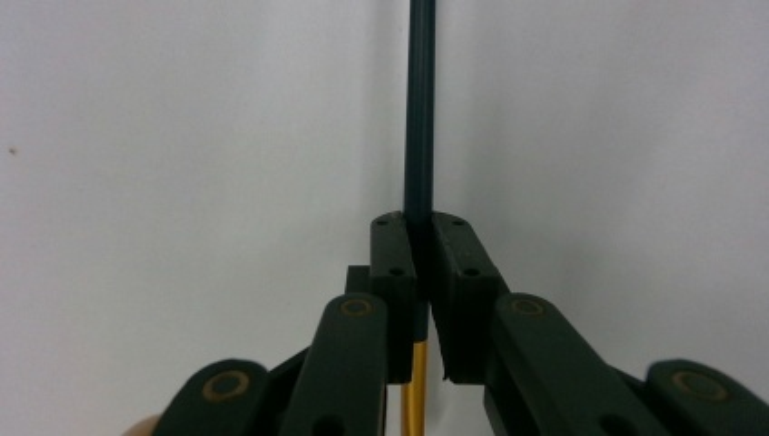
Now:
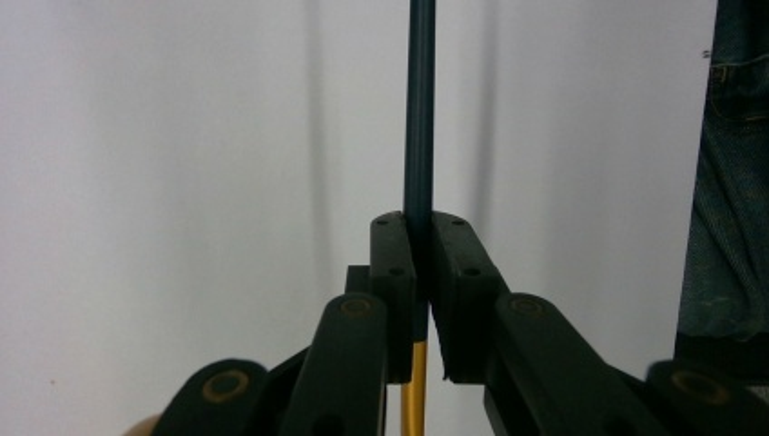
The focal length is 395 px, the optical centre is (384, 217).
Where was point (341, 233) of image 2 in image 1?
[683, 27]
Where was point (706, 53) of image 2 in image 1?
out of view
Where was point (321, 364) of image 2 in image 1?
on the gripper
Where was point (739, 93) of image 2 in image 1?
out of view
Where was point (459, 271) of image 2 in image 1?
on the gripper
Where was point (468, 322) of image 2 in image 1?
on the gripper
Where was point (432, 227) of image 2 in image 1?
on the gripper
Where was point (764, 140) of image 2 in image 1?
out of view
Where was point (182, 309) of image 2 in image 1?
[324, 88]
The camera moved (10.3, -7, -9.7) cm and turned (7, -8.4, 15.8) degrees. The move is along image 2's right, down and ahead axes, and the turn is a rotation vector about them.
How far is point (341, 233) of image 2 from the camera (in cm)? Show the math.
In image 1: (683, 27)
Lens distortion: small
Without the rotation = (683, 27) rotated by (-7, 8.4, -15.8) degrees = (697, -20)
Shift in x = 697 − 341 = 356 px
Pixels from centre = 697 − 384 = 313 px
Depth = (focal length × move right − pixels from centre × move ahead) / shift = (395 × 10.3 − 313 × (-9.7)) / 356 = (4068.5 − (-3036.1)) / 356 = 7104.6 / 356 = 20.0 cm
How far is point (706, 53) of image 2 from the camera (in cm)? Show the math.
In image 1: out of view, so can't triangulate
Depth ≈ 16.6 cm
